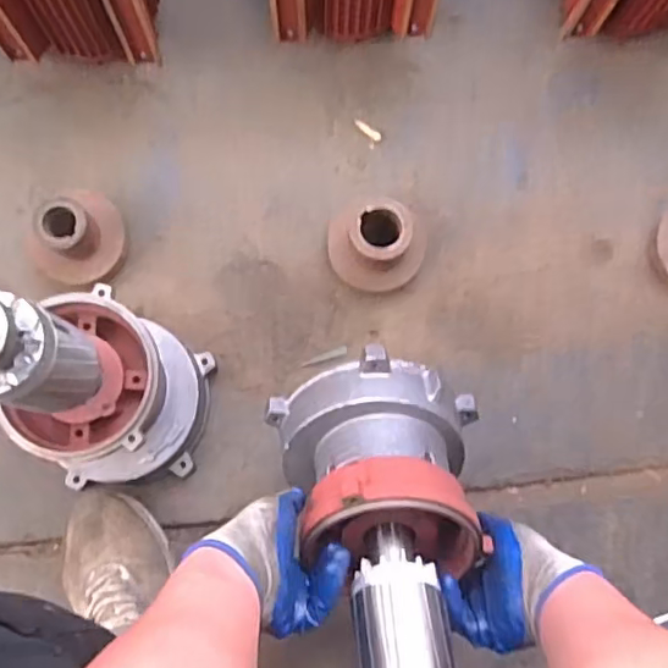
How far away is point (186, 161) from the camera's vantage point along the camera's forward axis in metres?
0.86

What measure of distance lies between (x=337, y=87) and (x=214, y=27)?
183 mm

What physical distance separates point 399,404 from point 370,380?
3.7 cm

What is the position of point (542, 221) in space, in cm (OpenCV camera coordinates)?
(26.1, -14.0, 86.3)

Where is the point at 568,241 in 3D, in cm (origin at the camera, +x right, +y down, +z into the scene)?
(29.3, -11.6, 86.2)

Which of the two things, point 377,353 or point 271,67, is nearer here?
point 377,353

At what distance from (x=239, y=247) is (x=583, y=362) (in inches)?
17.44

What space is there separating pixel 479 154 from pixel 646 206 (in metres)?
0.22

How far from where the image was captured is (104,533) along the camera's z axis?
28.69 inches

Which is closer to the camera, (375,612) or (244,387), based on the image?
(375,612)

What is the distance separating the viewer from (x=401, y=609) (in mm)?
538

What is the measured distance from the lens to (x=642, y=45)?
90.0cm

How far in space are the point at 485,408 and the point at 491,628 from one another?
284 millimetres

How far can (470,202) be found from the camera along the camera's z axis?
33.95 inches

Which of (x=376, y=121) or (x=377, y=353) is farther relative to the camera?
(x=376, y=121)

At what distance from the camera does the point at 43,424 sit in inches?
26.86

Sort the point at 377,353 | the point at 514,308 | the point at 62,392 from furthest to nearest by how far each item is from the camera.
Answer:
the point at 514,308, the point at 377,353, the point at 62,392

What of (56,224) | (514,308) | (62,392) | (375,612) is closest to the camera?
(375,612)

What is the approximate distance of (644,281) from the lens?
2.786 ft

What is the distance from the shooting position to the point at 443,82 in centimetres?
88.7

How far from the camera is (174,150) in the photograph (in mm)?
860

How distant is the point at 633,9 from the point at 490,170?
0.835 feet

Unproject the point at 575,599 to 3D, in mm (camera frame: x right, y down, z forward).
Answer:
(182, 201, 515)
